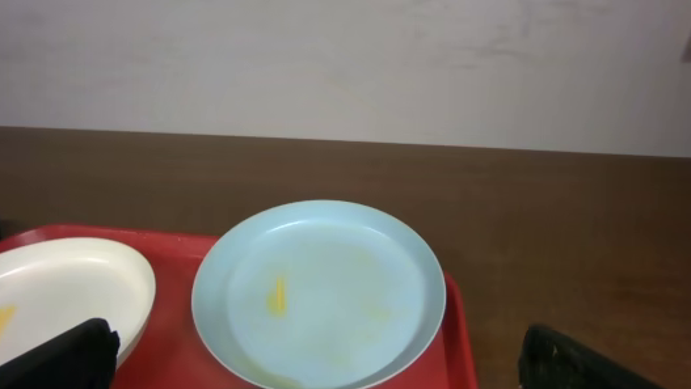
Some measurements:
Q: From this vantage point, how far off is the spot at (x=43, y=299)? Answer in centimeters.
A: 32.5 cm or so.
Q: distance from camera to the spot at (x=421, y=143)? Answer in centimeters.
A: Roughly 62.1 cm.
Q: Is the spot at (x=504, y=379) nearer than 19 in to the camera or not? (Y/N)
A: Y
